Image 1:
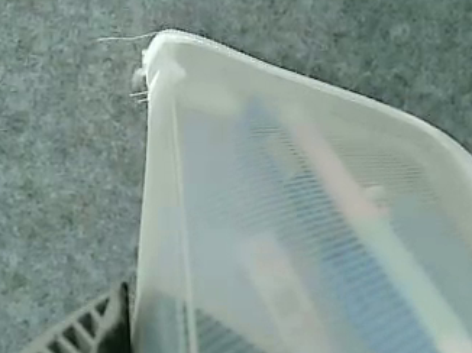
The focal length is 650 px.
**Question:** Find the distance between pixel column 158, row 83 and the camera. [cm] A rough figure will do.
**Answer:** 26 centimetres

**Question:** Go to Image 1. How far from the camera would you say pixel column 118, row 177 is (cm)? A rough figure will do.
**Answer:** 26 centimetres

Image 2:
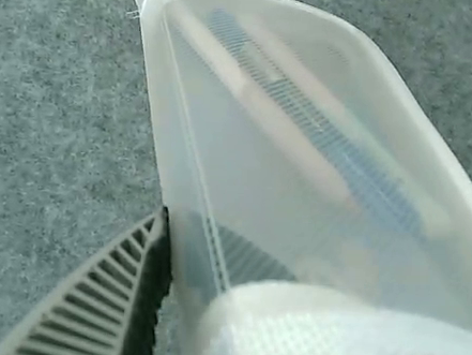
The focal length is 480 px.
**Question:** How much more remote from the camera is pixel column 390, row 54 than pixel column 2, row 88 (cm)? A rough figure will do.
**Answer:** 5 centimetres

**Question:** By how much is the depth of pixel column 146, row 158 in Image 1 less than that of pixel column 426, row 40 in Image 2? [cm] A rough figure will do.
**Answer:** 4 centimetres

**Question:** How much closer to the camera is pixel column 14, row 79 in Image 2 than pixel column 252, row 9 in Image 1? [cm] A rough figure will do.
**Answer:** 5 centimetres

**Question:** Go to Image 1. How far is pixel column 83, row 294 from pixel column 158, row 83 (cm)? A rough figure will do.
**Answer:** 9 centimetres

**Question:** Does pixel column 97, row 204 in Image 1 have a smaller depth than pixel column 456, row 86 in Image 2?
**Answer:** yes

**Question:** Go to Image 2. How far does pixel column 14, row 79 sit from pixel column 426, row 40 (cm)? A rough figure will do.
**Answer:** 24 centimetres

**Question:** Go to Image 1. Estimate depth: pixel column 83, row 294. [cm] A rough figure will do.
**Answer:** 25 centimetres

